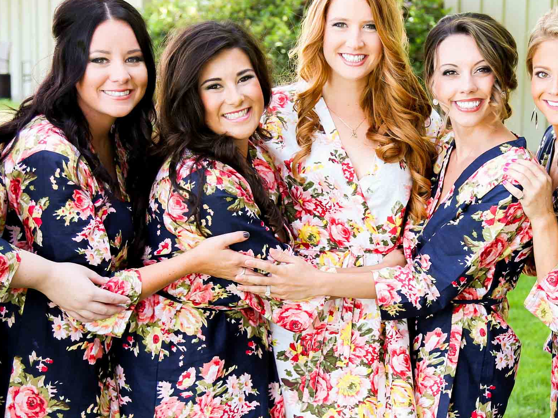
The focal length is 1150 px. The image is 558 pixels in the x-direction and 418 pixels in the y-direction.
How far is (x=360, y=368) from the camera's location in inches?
132

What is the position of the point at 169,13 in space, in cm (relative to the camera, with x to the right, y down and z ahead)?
(-118, -211, 1264)

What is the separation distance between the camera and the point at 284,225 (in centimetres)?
346

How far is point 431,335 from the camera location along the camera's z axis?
10.9ft

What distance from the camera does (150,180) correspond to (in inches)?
134

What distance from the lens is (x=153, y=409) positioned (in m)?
3.19

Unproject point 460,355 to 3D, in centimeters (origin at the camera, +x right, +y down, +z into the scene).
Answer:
(53, 42, 330)

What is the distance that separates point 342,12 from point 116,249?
1.03 meters

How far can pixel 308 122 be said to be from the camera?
11.7ft

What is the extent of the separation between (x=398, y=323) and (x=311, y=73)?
2.77 feet

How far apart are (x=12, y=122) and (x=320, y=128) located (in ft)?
3.03

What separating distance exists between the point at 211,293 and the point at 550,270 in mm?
943

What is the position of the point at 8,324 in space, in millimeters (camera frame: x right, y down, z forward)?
(-714, 307, 3067)

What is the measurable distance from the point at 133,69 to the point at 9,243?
0.64 metres

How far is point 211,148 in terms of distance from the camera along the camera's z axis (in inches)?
130

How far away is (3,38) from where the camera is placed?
67.8 feet

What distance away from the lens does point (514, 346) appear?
3.38 meters

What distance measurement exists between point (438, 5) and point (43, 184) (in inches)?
348
